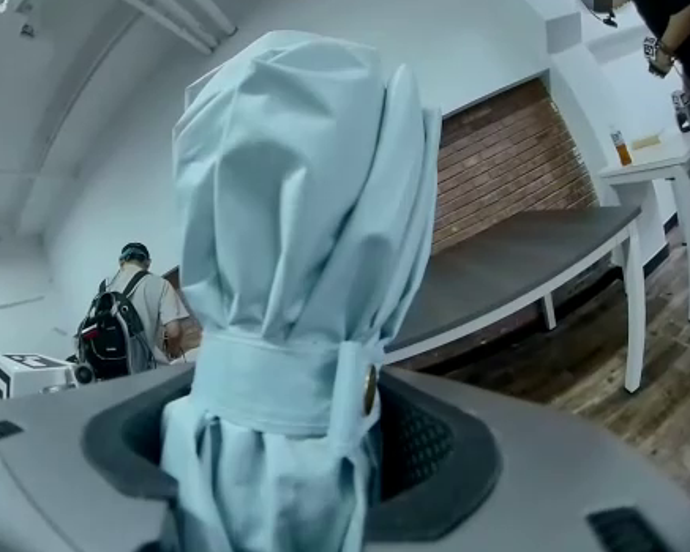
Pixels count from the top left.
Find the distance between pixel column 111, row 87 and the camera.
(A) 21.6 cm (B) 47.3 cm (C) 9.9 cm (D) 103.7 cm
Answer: D
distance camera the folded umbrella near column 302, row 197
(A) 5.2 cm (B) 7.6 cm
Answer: B
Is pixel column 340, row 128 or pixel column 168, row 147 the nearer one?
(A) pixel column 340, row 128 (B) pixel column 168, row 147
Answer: A
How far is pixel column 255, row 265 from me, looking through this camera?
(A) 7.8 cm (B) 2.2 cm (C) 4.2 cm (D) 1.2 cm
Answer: A
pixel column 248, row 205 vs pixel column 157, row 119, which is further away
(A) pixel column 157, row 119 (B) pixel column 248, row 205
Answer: A
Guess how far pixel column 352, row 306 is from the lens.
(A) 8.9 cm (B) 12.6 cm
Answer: A
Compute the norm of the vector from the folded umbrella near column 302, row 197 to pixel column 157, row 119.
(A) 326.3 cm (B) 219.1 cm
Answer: B
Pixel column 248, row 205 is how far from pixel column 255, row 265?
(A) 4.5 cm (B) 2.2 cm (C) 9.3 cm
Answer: B
